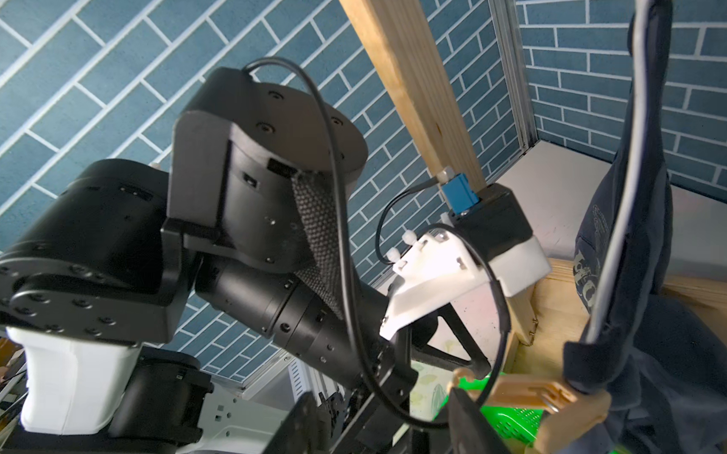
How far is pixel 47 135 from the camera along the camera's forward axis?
414mm

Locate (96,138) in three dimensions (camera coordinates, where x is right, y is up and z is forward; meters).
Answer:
(-0.383, 0.118, 0.434)

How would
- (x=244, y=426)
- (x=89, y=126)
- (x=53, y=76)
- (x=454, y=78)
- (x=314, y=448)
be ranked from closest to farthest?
(x=314, y=448), (x=244, y=426), (x=53, y=76), (x=89, y=126), (x=454, y=78)

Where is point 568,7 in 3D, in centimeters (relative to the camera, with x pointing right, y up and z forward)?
(34.5, 34.4, 48.2)

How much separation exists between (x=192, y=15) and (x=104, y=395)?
1.436ft

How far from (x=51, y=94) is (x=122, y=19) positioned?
5.15 inches

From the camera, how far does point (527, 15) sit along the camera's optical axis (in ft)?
1.823

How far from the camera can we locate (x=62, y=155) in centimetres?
42.9

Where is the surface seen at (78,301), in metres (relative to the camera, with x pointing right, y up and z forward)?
(-0.119, -0.029, 0.123)

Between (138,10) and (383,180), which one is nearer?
(138,10)

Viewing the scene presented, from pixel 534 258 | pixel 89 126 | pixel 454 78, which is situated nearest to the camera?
pixel 534 258

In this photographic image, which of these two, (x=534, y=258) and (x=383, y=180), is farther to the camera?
(x=383, y=180)

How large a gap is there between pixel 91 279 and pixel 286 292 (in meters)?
0.076

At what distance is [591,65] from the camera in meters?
0.510

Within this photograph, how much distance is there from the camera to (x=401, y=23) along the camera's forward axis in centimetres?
16.7

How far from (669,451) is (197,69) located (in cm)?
70.2

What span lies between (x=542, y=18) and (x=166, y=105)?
662 mm

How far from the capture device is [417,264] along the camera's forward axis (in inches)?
5.43

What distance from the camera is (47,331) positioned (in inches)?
5.39

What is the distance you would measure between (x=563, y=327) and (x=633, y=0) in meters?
0.468

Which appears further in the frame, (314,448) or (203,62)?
(203,62)

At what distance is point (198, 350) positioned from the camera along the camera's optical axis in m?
0.686

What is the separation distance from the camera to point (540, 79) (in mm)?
628
